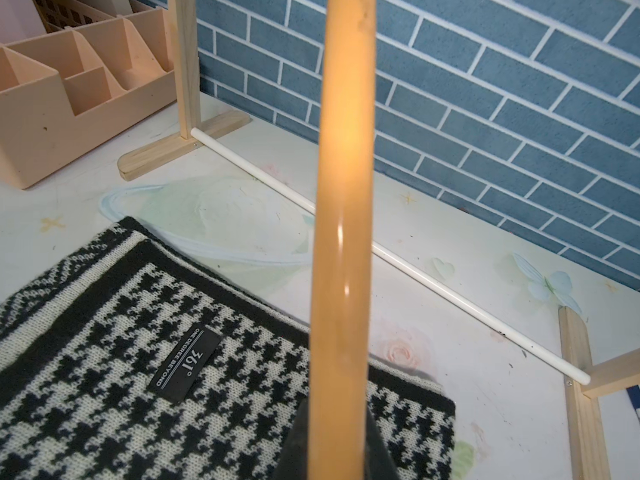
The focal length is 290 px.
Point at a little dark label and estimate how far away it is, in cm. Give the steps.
Position in the image: (177, 374)
Edges: (170, 353), (199, 371)
Size in the image = sqrt((199 - 170)**2 + (371 - 353)**2) = 34 px
Real size ~ 2.7 cm
Distance = focal length * real size / size in the image = 290 * 2.7 / 34 = 23.0 cm
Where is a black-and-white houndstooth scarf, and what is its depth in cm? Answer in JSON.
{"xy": [36, 412], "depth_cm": 19.3}
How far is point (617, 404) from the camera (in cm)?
35.7
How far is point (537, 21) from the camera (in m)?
0.36
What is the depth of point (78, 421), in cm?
19.4
